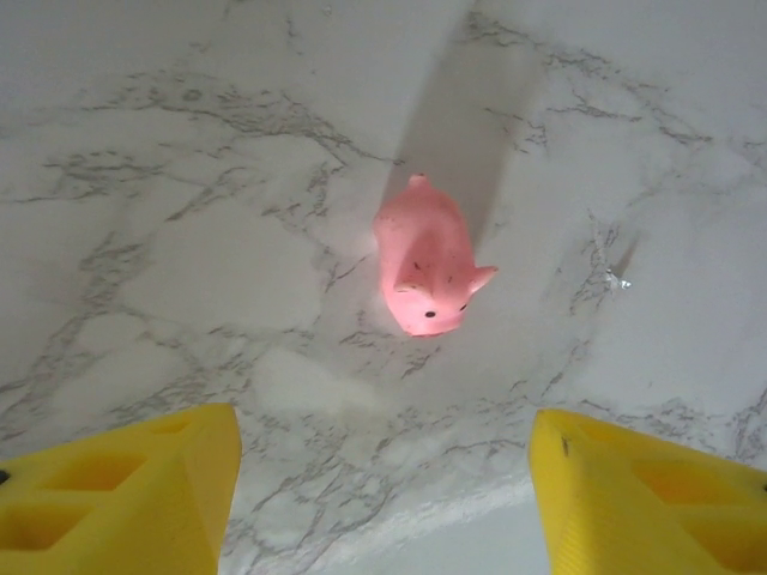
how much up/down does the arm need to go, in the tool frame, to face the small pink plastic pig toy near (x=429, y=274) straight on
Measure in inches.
0.3 up

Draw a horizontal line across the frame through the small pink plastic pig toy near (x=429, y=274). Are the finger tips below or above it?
Below.

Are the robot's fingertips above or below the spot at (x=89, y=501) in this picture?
Above.

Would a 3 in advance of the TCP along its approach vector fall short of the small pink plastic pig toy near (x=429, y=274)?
No.

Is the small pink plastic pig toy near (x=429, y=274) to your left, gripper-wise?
No.

